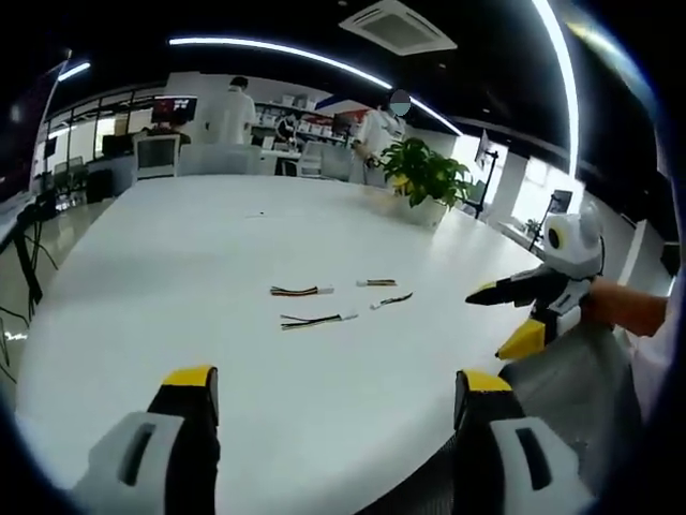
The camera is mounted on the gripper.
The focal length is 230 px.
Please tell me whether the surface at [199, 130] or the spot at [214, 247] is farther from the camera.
The surface at [199, 130]

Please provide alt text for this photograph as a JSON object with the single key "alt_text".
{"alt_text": "Wide-angle view from a gripper over a table with four short cable pieces and a potted plant, with a second gripper at the right and people in the room behind."}

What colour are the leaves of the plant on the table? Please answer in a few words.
Mostly green, with some yellow

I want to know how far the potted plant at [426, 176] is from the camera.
732 millimeters

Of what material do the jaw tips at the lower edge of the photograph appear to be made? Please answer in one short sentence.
They appear to be made of plastic or a similar moulded material.

